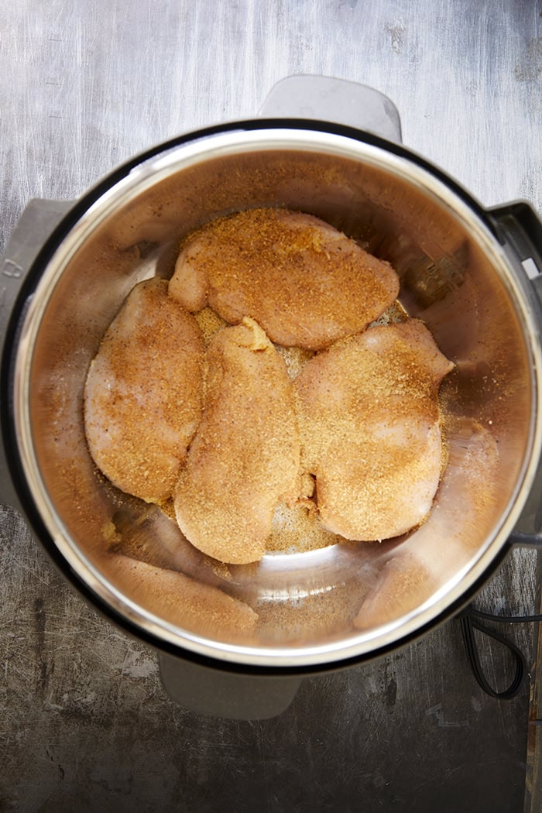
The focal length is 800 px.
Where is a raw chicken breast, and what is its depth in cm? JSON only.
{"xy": [240, 448], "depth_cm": 48.2}
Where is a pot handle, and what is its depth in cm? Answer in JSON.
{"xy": [225, 689], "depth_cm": 44.2}
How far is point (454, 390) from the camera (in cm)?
50.3
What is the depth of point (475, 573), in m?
0.426
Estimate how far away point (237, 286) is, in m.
0.483
